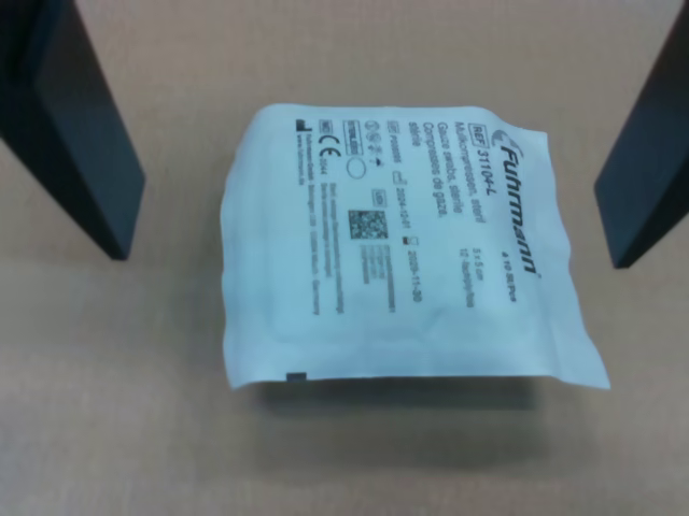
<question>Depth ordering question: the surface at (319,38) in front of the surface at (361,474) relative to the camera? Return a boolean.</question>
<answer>False</answer>
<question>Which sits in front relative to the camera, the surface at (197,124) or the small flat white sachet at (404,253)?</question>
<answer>small flat white sachet at (404,253)</answer>
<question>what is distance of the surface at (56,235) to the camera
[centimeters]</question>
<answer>16.6</answer>
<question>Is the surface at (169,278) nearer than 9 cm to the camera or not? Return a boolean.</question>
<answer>False</answer>
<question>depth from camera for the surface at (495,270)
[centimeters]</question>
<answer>14.4</answer>
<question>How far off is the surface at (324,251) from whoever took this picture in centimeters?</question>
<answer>14.0</answer>
